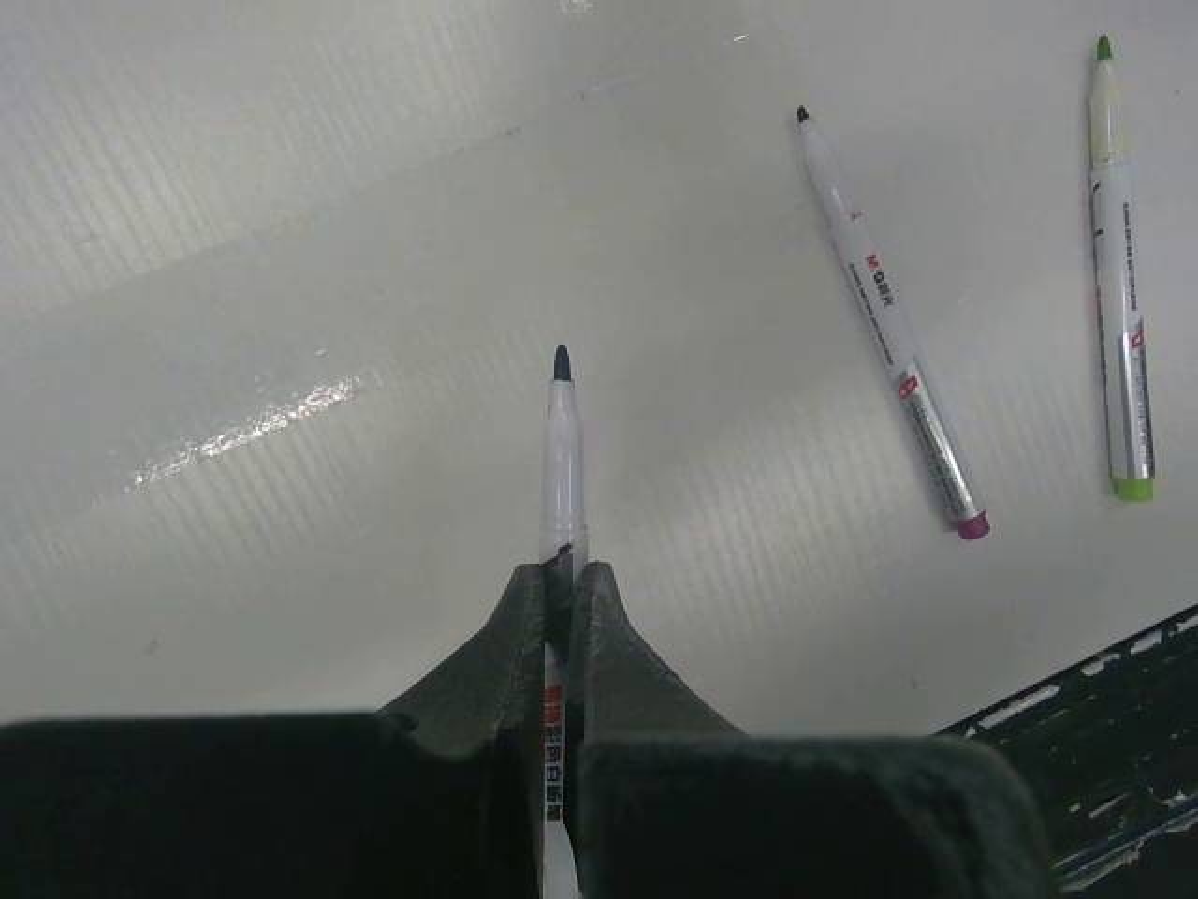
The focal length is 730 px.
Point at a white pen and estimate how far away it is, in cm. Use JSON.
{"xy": [863, 266], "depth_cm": 20.1}
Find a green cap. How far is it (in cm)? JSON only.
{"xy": [1133, 491], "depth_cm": 21.9}
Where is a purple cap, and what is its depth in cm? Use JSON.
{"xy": [970, 529], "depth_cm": 21.4}
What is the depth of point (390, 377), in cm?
19.1
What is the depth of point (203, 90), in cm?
17.7
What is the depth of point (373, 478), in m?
0.193
